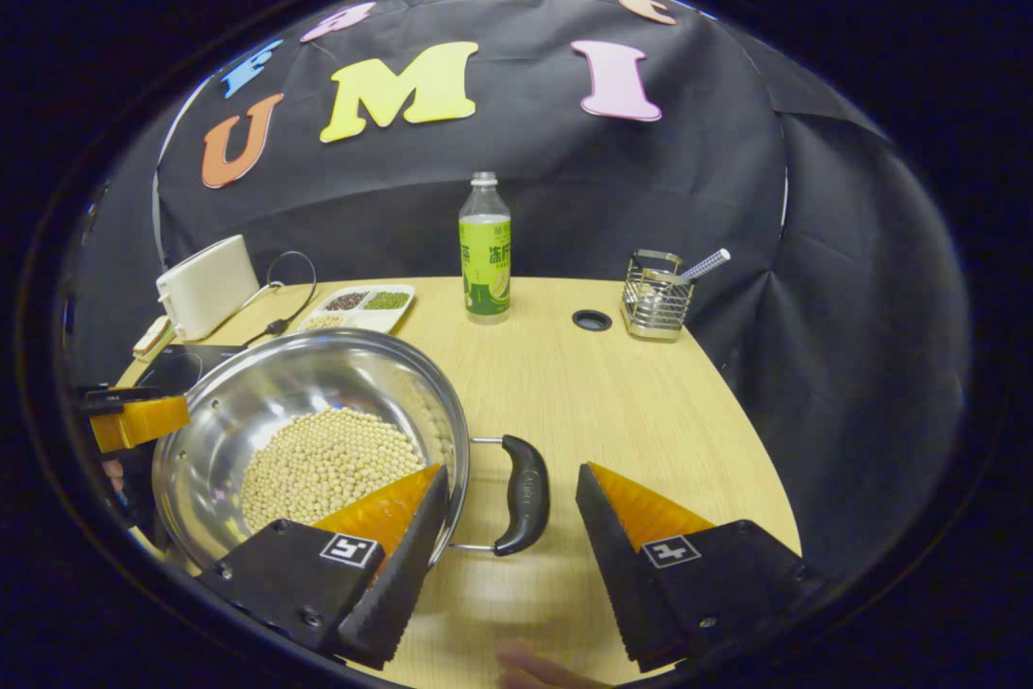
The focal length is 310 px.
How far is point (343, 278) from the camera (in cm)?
64.6
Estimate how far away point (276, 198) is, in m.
0.493
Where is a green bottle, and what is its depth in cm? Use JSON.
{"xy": [485, 242], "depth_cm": 33.1}
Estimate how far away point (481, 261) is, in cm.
34.6
